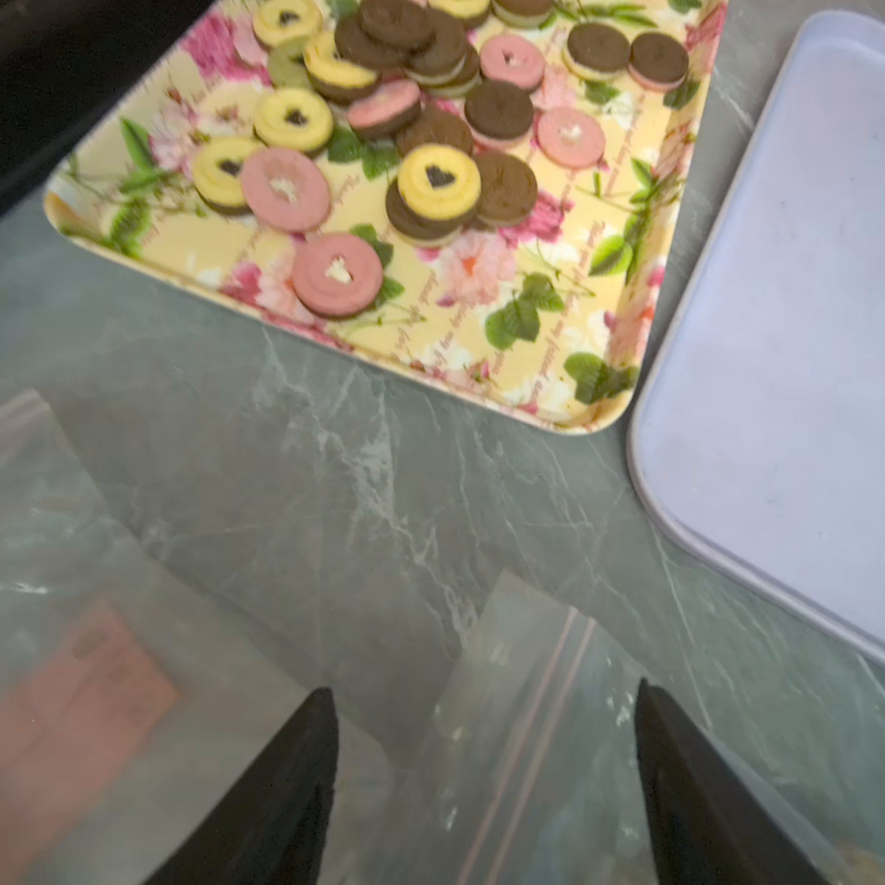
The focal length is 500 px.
From the fingertips, how would one move along the gripper's axes to arrive at the floral tray at (510, 318) in meters? No need to be exact.
right 0.01 m, up 0.04 m and forward 0.12 m
From the fingertips, how would one move along the gripper's axes to arrive at the ziploc bag at (520, 803) in meters? No need to be exact.
right 0.01 m, down 0.06 m and forward 0.02 m
